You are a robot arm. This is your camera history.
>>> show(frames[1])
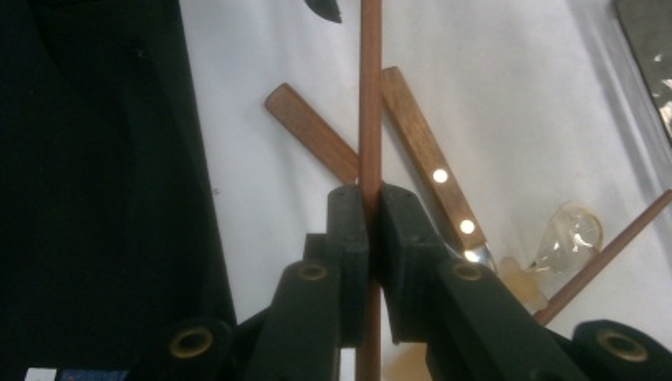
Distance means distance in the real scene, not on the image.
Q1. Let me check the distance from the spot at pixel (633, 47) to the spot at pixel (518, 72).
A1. It's about 0.066 m.

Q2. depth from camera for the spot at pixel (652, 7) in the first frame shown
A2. About 0.183 m.

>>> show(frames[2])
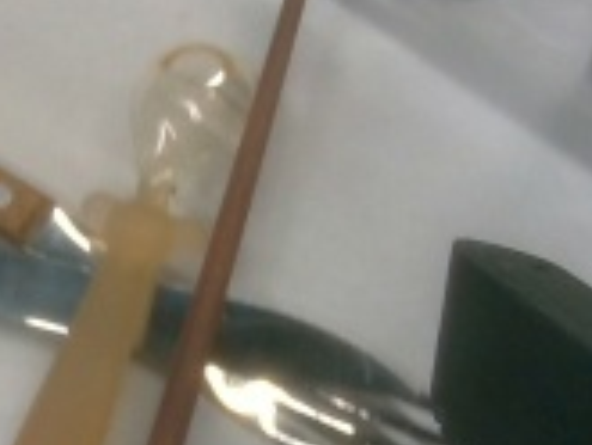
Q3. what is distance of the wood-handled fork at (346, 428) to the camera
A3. 0.166 m from the camera.

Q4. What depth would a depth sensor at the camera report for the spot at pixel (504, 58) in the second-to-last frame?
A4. The camera is 0.196 m from the spot at pixel (504, 58) in the second-to-last frame.

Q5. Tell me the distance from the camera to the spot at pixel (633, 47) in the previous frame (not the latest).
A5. It's about 0.198 m away.

